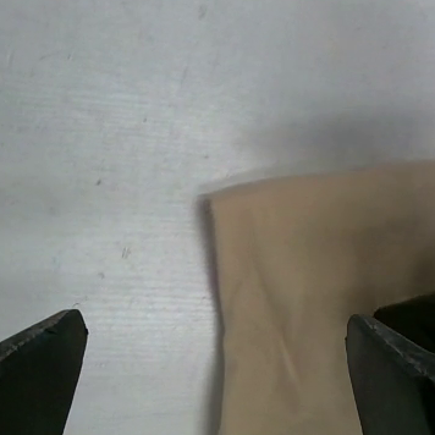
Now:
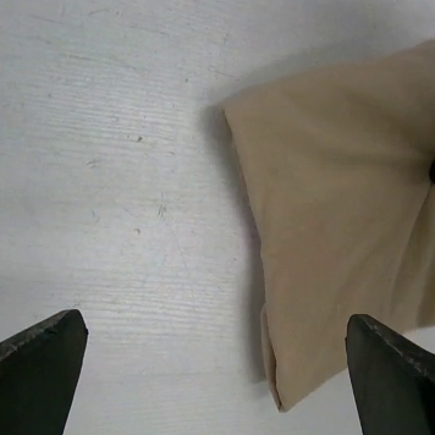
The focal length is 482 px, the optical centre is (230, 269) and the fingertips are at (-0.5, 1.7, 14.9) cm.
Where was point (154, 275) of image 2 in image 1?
[121, 318]
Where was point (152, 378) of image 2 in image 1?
[124, 420]
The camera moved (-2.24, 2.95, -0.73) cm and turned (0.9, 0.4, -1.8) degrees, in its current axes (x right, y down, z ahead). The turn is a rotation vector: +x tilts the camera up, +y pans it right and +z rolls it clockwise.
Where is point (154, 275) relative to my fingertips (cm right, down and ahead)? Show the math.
Match in image 1: (121, 318)
Lens distortion: small
Corrected for the turn = (121, 318) rotated by (-0.9, -0.4, 1.8) degrees = (116, 322)
Disparity in y = 322 - 275 = 47 px
Pixels from centre = 322 - 269 = 53 px
Depth = (focal length × move down - pixels from centre × move ahead) / disparity = (482 × 2.95 - 53 × (-0.73)) / 47 = (1421.9 - (-38.69)) / 47 = 1460.59 / 47 = 31.1 cm
Right of the camera = (x - centre x) × depth / focal length = (154 - 230) × 31.1 / 482 = -4.9 cm
Down from the camera = (y - centre y) × depth / focal length = (275 - 269) × 31.1 / 482 = 0.4 cm
From the fingertips = (right, down, depth) - fingertips = (-4.9, 0.4, 31.1) - (-0.5, 1.7, 14.9) = (-4.4, -1.3, 16.2) cm
If I closed now, would that point be between the fingertips? no
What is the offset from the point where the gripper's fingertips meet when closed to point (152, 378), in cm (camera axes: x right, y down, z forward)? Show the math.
Match in image 1: (124, 420)
Lens distortion: small
Corrected for the turn = (124, 420) rotated by (-0.9, -0.4, 1.8) degrees = (115, 425)
Disparity in y = 425 - 378 = 47 px
Pixels from centre = 425 - 269 = 156 px
Depth = (focal length × move down - pixels from centre × move ahead) / disparity = (482 × 2.95 - 156 × (-0.73)) / 47 = (1421.9 - (-113.88)) / 47 = 1535.78 / 47 = 32.7 cm
Right of the camera = (x - centre x) × depth / focal length = (152 - 230) × 32.7 / 482 = -5.3 cm
Down from the camera = (y - centre y) × depth / focal length = (378 - 269) × 32.7 / 482 = 7.4 cm
From the fingertips = (right, down, depth) - fingertips = (-5.3, 7.4, 32.7) - (-0.5, 1.7, 14.9) = (-4.8, 5.7, 17.8) cm
If I closed now, would that point be between the fingertips? no
